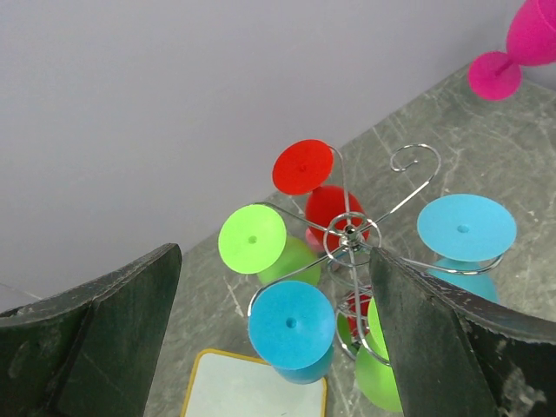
Input: what's the real distance the surface at (26,274) to the surface at (529,178)
Round it. Answer in a sentence.
Output: My estimate is 98 cm.
Input: In terms of distance from the camera, by what margin does the surface at (26,274) exceed the surface at (127,99)? Round it. Answer in a sentence.
Output: The surface at (26,274) sits 11 cm further back.
Input: Please give distance of the surface at (109,241) from the surface at (127,99). Round it. Tell me briefly.
Output: Just about 30 cm.
Input: Please report the distance between the lens and the surface at (197,371). Round it. Tell me briefly.
Output: 50 cm or so.
Input: Quick one: depth of the surface at (109,241)? Round it. Answer in a sentence.
Output: It's about 68 cm away.
